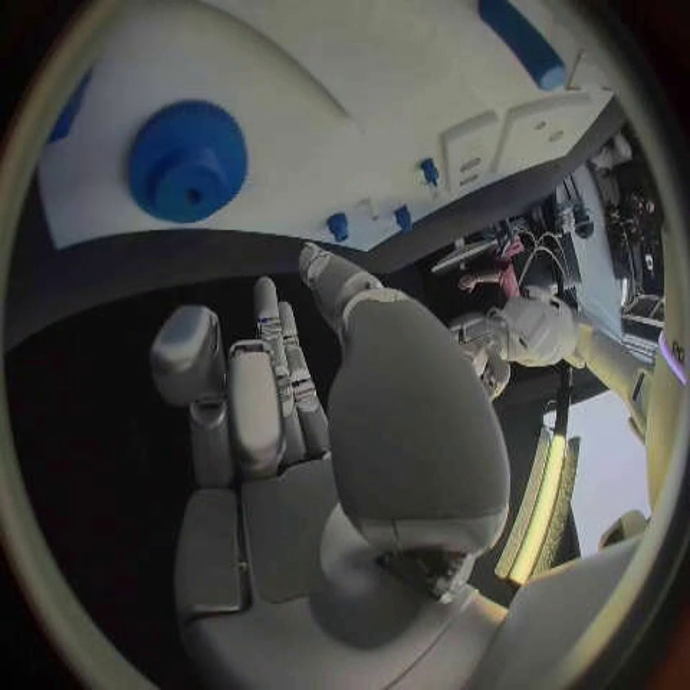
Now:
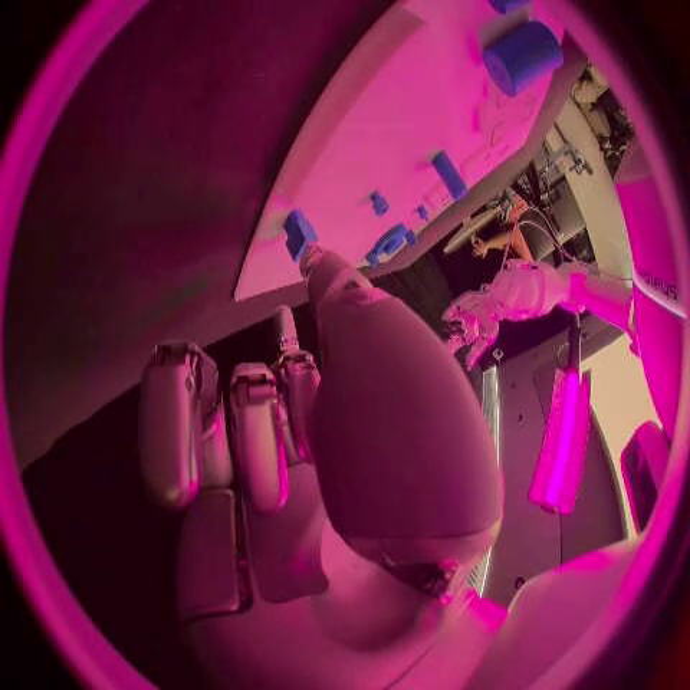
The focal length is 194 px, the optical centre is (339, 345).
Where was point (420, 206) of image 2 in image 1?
[429, 158]
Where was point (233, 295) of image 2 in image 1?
[63, 236]
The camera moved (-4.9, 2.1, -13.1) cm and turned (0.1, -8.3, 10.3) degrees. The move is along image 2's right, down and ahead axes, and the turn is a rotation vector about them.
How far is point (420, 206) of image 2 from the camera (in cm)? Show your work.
In image 1: (429, 158)
Lens distortion: too large to triangulate
Estimated depth ≈ 25.6 cm
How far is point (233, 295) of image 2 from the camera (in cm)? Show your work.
In image 1: (63, 236)
Lens distortion: too large to triangulate
Estimated depth ≈ 18.6 cm
